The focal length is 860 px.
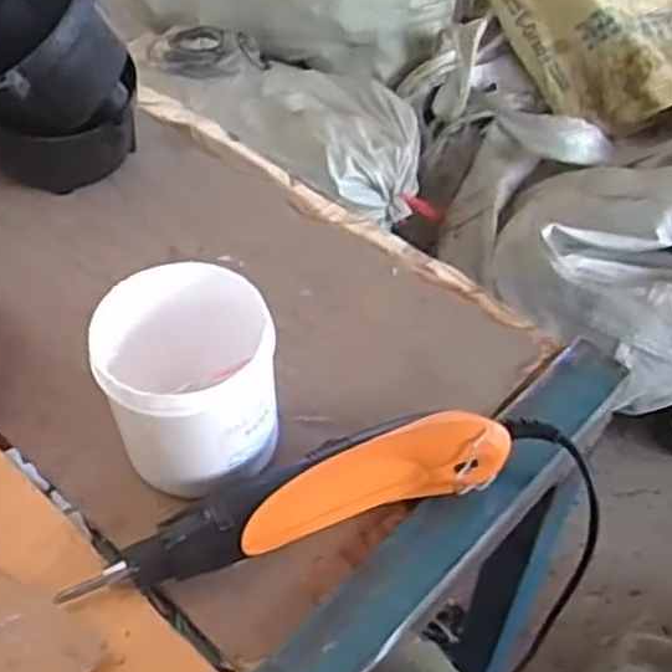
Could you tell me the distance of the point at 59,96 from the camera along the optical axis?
0.595 metres

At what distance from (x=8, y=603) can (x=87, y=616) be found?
42 mm

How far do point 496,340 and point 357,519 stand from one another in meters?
0.167

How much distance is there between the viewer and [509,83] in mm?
1669

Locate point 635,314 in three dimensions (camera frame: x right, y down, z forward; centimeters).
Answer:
(44.4, -3.0, 129.8)

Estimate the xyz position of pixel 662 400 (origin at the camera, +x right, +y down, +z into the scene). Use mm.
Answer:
(531, 106, 1416)

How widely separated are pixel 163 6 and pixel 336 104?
0.532 metres

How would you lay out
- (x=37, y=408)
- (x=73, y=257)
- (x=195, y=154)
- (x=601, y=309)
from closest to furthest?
(x=37, y=408), (x=73, y=257), (x=195, y=154), (x=601, y=309)

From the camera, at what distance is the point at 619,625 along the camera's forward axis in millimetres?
1351

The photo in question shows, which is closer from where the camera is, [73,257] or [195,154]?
[73,257]

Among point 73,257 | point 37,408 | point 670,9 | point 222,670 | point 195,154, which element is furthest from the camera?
point 670,9

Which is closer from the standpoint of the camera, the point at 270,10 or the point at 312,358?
the point at 312,358

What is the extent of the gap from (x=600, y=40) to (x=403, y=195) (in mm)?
445

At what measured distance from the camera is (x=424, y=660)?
64.1 centimetres

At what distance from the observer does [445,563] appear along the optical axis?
0.476m

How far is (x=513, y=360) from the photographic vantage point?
0.580m

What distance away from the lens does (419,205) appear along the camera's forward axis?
1517 mm

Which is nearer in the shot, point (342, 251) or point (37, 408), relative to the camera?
point (37, 408)

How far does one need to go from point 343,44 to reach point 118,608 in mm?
1381

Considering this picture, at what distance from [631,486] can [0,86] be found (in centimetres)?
124.6

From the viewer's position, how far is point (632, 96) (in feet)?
5.083

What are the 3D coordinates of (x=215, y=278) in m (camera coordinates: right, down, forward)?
(-0.066, -0.031, 0.472)

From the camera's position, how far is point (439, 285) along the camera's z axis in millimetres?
623
